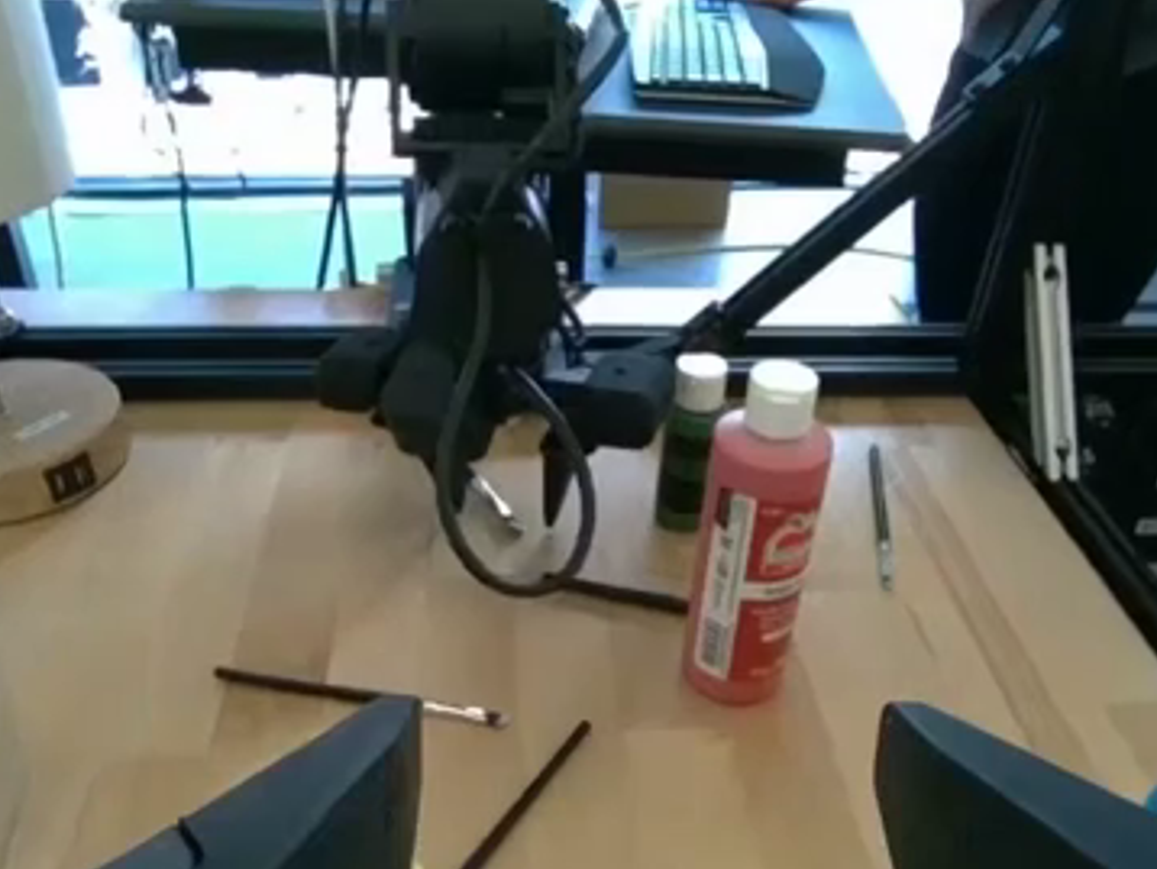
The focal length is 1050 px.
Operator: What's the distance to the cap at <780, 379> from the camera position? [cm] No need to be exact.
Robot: 41 centimetres
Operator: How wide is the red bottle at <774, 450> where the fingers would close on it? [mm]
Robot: 46 millimetres
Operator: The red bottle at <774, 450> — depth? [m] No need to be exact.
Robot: 0.42 metres
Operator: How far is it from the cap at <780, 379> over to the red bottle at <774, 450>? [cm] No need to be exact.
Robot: 3 centimetres
